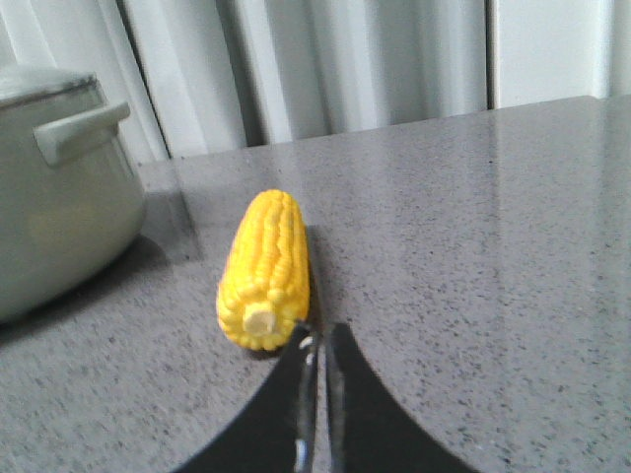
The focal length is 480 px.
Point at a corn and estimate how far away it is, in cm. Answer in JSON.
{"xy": [263, 286], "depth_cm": 24.0}
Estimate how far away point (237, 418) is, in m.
0.07
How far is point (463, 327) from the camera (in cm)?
25.2
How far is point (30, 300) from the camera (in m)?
0.33
